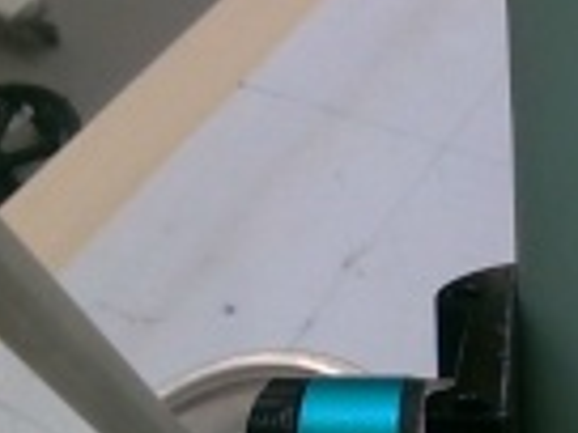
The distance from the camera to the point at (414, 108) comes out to 18 inches.
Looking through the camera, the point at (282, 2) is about 22 inches away.
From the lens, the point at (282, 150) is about 19 inches away.
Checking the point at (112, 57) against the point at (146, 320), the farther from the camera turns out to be the point at (112, 57).
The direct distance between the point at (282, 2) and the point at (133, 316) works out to 9 inches.
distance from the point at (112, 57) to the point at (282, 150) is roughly 53 inches
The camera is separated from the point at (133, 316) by 17 inches.
